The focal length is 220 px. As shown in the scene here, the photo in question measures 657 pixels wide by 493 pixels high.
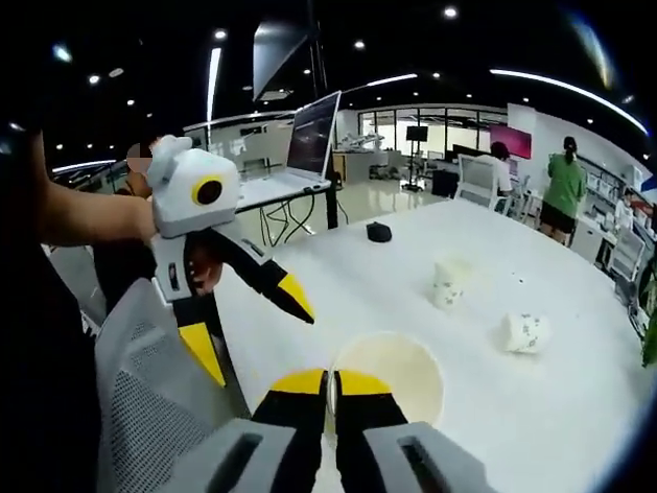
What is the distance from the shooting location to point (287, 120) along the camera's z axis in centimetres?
519.3

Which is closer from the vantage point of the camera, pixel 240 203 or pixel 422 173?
pixel 240 203

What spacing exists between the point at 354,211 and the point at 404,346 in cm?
312.8

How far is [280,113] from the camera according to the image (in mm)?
5037

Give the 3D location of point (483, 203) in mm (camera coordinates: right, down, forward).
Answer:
(1456, -443, 1685)

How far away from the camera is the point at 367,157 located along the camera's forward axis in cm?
482.8

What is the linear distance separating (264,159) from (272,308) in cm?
580.2

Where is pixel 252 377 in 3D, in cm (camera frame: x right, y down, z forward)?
(-10.2, 17.2, 24.2)

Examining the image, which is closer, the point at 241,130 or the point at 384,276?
the point at 384,276

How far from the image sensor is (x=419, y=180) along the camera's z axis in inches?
182.22

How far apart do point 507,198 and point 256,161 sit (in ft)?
17.762

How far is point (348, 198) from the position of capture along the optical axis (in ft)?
12.455

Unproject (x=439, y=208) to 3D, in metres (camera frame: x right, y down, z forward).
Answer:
(0.479, -0.173, 0.863)

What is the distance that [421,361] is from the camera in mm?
111

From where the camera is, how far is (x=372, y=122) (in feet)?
17.599

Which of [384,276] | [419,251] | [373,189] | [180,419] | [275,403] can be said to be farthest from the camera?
[373,189]

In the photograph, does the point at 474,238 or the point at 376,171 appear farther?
the point at 376,171

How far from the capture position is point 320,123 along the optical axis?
532 millimetres

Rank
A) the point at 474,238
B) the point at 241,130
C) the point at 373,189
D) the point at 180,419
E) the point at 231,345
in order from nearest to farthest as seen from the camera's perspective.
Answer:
the point at 180,419 < the point at 231,345 < the point at 474,238 < the point at 373,189 < the point at 241,130

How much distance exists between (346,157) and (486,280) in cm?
476.1

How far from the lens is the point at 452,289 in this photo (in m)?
0.310

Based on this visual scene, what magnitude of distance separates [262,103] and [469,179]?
17.828 ft

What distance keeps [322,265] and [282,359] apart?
0.249m
